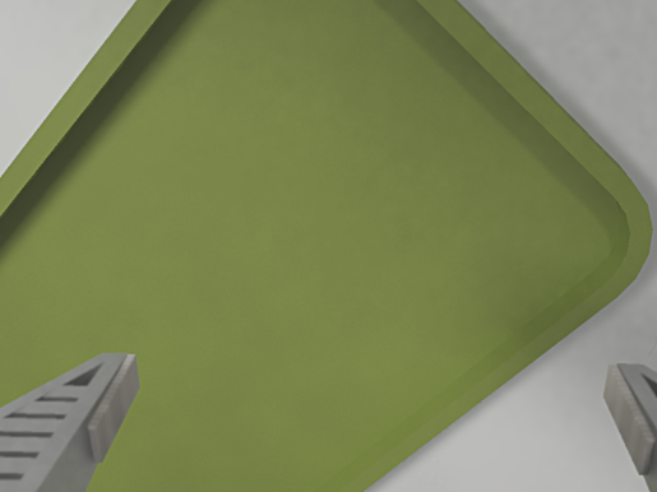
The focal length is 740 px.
From this vantage point, how far off is the tray at 268,237? No need to be exact. Spell it out. Answer: twenty-four centimetres
What's the distance to the spot at pixel 458,5 from the camera position? No need to be exact. Spell it out. Answer: nineteen centimetres
How far does the spot at pixel 524,360 lie from the point of view of this shot? No need to be exact. Spell it out. Answer: twenty-four centimetres
Quick one: depth of the spot at pixel 357,321? No need to be exact. Spell it out. Answer: twenty-five centimetres
